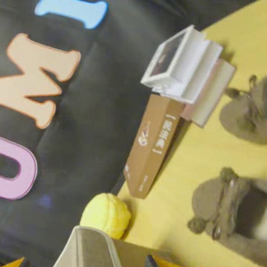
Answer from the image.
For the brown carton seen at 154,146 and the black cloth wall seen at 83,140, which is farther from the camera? black cloth wall
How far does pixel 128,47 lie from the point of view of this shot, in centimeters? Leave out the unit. 92.9
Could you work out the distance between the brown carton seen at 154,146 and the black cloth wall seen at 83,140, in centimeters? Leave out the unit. 43.4
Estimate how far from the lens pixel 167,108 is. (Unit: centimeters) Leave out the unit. 54.3
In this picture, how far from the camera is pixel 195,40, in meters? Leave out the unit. 0.520
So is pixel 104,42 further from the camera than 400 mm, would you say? Yes
